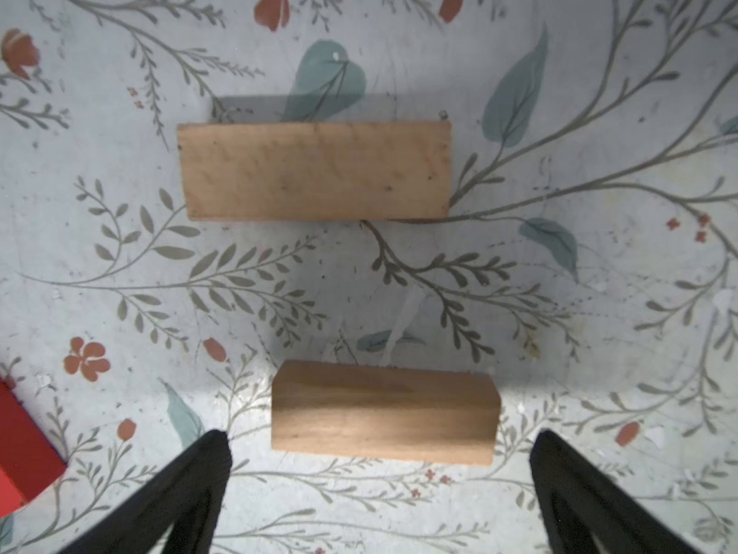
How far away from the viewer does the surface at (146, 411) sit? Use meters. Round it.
0.12
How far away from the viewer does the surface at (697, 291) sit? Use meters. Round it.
0.10
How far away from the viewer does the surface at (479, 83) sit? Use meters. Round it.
0.09
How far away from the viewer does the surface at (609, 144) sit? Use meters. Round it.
0.09
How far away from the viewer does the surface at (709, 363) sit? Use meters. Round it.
0.11
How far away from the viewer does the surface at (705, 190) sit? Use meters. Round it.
0.10
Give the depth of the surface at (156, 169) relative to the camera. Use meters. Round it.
0.10
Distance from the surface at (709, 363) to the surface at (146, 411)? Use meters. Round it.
0.21
